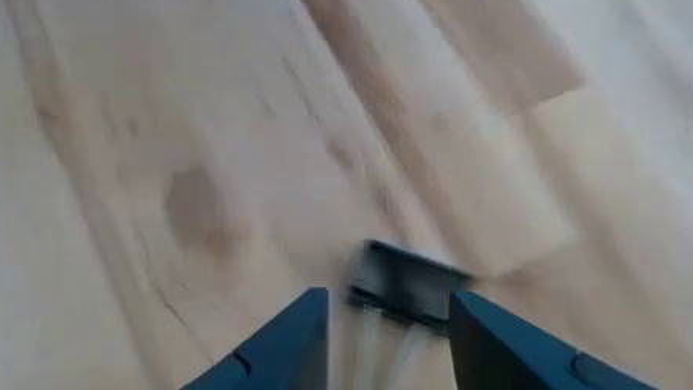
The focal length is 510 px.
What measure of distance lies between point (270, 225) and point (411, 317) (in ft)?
0.17

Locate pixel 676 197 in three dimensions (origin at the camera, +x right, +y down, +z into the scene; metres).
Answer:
(0.118, 0.001, 0.180)

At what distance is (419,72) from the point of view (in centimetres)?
18.9

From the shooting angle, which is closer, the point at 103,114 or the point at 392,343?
the point at 392,343

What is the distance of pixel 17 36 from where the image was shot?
0.574 feet

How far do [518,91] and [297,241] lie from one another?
10.2 centimetres

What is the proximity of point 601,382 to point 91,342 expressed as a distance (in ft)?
0.41

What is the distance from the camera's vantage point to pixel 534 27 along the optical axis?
0.678ft

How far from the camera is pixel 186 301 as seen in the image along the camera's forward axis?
14.4 centimetres

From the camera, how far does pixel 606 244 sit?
16.9 cm

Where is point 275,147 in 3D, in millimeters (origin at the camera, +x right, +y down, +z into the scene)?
(-23, -15, 169)

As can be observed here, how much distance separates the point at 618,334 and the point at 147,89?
17.2 centimetres

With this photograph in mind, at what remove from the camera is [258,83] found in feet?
0.59

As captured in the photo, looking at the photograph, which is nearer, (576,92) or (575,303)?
(575,303)

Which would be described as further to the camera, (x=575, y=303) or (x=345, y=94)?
(x=345, y=94)

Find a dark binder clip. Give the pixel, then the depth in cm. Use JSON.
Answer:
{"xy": [408, 280], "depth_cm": 15.3}

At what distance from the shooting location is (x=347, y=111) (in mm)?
178

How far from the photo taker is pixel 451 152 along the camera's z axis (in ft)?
0.58
